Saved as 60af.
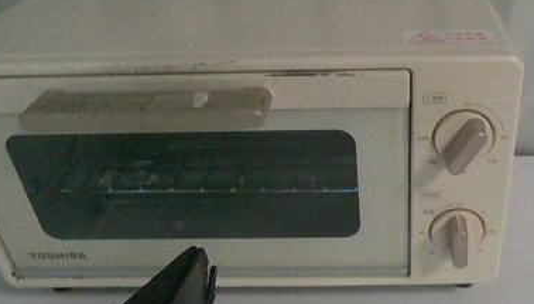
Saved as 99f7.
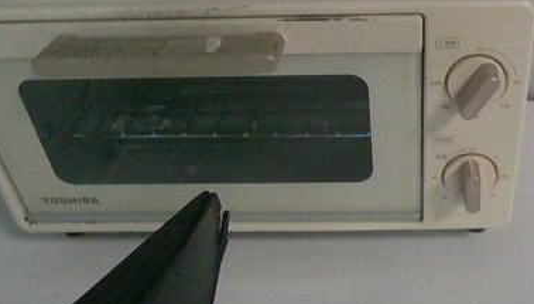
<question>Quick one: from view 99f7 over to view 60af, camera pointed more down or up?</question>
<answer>Up.</answer>
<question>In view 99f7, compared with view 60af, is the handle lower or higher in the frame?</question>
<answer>Higher.</answer>
